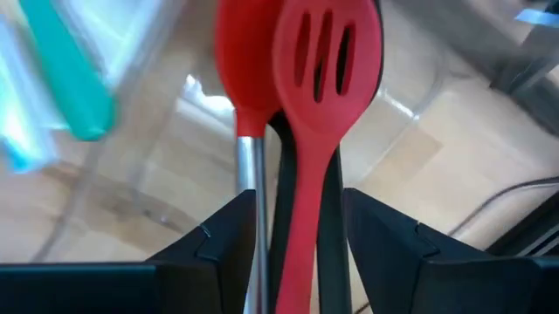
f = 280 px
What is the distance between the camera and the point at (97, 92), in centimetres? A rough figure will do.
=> Around 11 cm.
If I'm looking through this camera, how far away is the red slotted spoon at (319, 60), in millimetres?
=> 151 mm or so.
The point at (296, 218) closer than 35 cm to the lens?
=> Yes
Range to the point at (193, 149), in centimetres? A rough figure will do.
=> 21 cm or so.
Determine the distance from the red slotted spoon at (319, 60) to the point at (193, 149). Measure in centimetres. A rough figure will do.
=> About 11 cm.
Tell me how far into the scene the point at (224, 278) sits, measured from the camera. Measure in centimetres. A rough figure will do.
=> It's about 6 cm away.
